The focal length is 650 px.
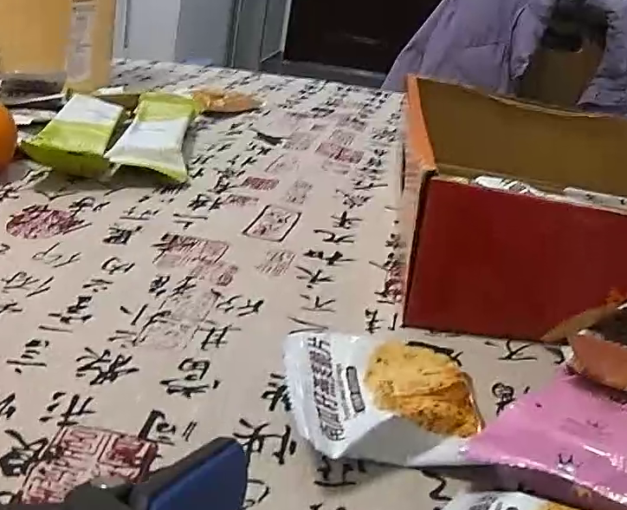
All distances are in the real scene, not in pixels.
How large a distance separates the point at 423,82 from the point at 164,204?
205 mm

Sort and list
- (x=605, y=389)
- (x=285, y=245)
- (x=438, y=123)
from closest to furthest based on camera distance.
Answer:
(x=605, y=389), (x=285, y=245), (x=438, y=123)

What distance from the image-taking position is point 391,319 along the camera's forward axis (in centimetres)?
28.8

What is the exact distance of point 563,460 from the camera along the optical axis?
173mm

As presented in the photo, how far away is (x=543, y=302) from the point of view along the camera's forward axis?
267 mm

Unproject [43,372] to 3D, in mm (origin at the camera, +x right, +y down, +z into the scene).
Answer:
(-104, 42, 227)

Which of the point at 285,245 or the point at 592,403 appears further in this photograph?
the point at 285,245

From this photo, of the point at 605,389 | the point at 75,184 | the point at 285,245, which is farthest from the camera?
the point at 75,184

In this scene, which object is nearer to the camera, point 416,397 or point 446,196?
point 416,397

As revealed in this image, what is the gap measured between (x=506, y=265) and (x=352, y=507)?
0.411 feet

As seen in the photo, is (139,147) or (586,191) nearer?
(139,147)

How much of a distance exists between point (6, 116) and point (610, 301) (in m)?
0.37

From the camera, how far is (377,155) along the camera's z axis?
1.656ft

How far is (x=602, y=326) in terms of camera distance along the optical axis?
0.742 feet

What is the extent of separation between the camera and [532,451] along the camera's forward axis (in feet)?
0.59

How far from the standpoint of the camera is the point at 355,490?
193 mm

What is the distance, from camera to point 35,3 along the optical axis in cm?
50.8

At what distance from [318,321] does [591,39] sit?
114.1 cm

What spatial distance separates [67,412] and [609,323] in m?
0.20

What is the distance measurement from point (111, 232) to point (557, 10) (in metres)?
1.10

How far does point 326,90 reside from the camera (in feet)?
2.31

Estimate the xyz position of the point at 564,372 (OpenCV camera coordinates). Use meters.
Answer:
(0.096, 0.046, 0.235)

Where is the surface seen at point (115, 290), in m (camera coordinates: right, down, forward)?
(-0.091, 0.015, 0.285)
